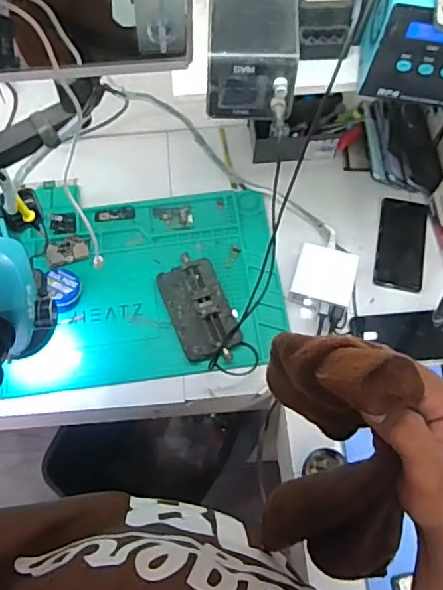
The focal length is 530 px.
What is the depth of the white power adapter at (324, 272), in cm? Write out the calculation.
Endpoints: (294, 271), (354, 285)
Real size ≈ 9.4 cm
Size in the image = √((354 - 294)² + (285 - 271)²) = 62 px
Depth = focal length · real size / size in the image = 530 · 9.4 / 62 = 80.4 cm
